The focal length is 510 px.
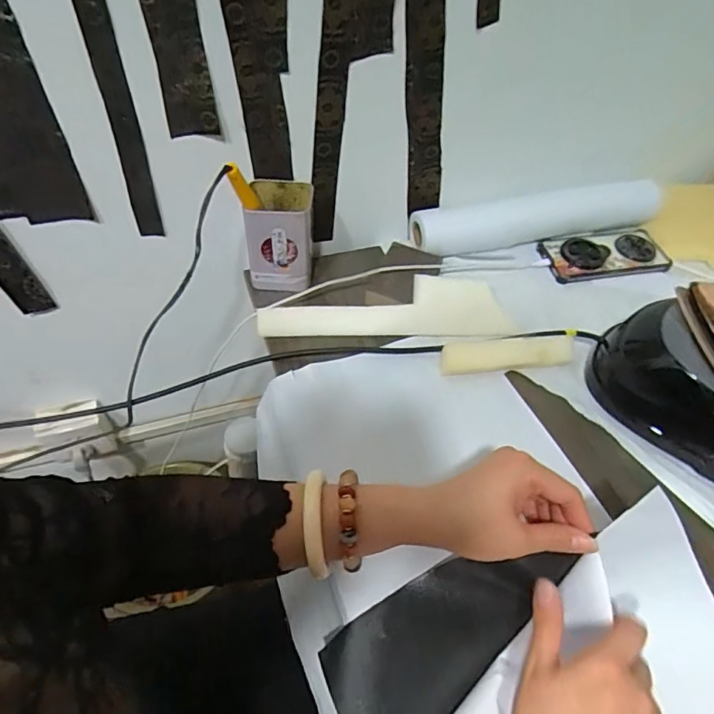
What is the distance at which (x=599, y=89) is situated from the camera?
0.60 m

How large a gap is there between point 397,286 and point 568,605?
37.8 cm

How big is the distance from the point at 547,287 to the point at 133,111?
0.51m

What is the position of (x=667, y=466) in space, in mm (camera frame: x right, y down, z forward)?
(304, 107, 495)

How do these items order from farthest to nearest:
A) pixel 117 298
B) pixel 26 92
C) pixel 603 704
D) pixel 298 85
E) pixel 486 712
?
1. pixel 117 298
2. pixel 298 85
3. pixel 26 92
4. pixel 486 712
5. pixel 603 704

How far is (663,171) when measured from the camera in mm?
725

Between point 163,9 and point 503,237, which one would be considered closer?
point 163,9

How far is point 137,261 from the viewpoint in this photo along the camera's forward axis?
597 mm

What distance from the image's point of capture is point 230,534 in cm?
35.6

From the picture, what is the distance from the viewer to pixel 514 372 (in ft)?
1.82

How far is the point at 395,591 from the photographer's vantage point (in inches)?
16.34

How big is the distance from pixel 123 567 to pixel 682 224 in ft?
2.58

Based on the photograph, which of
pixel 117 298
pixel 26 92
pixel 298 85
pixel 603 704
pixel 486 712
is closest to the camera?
pixel 603 704

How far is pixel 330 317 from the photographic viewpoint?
1.873 feet

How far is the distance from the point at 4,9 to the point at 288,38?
22.5 cm

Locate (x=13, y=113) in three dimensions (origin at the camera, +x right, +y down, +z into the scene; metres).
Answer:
(-0.294, -0.208, 0.432)

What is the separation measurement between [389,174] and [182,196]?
0.24m

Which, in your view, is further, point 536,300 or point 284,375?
point 536,300

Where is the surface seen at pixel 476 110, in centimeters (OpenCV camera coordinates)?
(13.9, -28.7, 58.9)

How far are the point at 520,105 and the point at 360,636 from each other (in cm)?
58.7

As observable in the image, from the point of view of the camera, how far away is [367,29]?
48.4cm

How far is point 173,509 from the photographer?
35.9 centimetres
